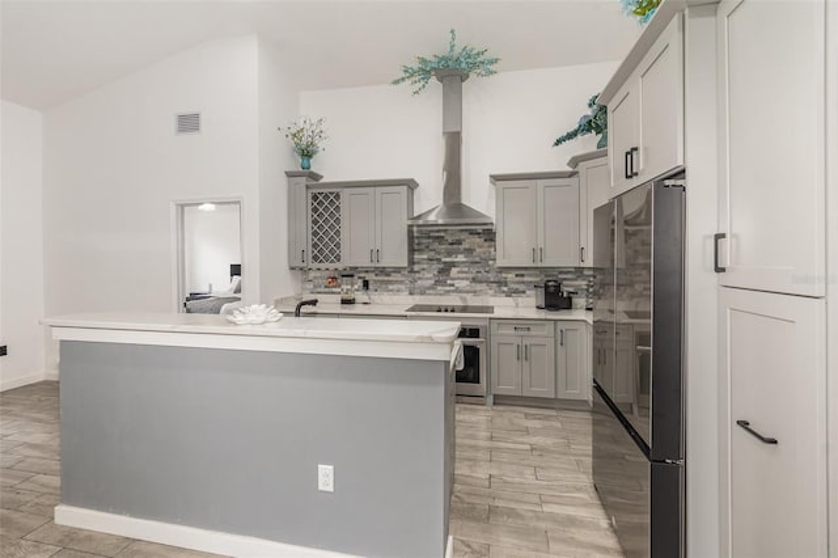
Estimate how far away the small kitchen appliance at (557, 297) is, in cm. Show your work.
Opposite edges: (557, 280), (557, 310)
True size ≈ 31.0 cm
Apparent size = 310 - 280 = 30 px
Focal length ≈ 400 px
Distance = focal length · true size / apparent size = 400 · 31.0 / 30 = 413.3 cm
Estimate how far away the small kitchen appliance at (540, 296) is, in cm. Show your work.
Opposite edges: (539, 283), (540, 309)
True size ≈ 27.1 cm
Apparent size = √((540 - 539)² + (309 - 283)²) = 26 px
Distance = focal length · true size / apparent size = 400 · 27.1 / 26 = 416.9 cm
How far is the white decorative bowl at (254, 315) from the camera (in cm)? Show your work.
Opposite edges: (225, 317), (283, 314)
True size ≈ 26.6 cm
Apparent size = √((283 - 225)² + (317 - 314)²) = 58 px
Distance = focal length · true size / apparent size = 400 · 26.6 / 58 = 183.4 cm
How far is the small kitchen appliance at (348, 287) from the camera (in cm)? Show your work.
Opposite edges: (348, 273), (347, 304)
True size ≈ 35.7 cm
Apparent size = √((348 - 347)² + (304 - 273)²) = 31 px
Distance = focal length · true size / apparent size = 400 · 35.7 / 31 = 460.6 cm
